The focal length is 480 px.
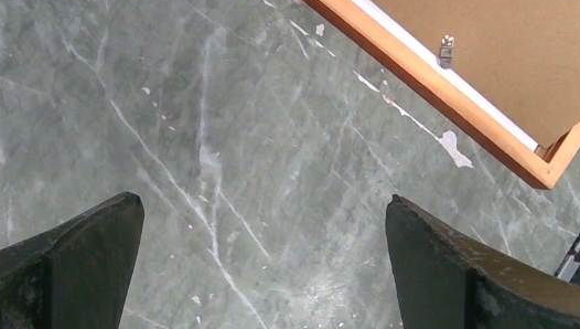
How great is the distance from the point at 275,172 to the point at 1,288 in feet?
0.848

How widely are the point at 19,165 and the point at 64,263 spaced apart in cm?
24.4

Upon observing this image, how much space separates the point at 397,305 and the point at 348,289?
0.038 m

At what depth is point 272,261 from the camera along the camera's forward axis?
1.084 ft

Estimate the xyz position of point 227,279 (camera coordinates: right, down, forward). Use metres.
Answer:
(-0.042, 0.078, 0.325)

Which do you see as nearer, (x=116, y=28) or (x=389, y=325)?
(x=116, y=28)

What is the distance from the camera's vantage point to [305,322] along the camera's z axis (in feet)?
1.096

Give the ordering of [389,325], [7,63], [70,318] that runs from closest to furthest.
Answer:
[70,318] → [7,63] → [389,325]

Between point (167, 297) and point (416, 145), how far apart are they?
0.204 m

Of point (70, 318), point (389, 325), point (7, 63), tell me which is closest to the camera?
point (70, 318)

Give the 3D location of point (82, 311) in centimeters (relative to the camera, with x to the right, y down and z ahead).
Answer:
(-4.6, 3.2, 10.5)

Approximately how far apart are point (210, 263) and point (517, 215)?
0.231 metres

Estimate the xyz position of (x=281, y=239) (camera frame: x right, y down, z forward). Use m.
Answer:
(-0.006, 0.051, 0.332)

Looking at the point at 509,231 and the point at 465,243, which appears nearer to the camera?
the point at 465,243

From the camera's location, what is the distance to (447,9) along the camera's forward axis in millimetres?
332

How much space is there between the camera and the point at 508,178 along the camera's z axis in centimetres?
36.3

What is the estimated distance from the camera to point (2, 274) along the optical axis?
0.081m

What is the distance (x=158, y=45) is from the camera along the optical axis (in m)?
0.319

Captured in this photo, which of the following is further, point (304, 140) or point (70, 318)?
point (304, 140)

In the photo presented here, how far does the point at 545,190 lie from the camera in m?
0.358

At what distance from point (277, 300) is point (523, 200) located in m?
0.200

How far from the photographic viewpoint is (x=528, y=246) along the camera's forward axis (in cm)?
36.5

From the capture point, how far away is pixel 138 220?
14.8 centimetres
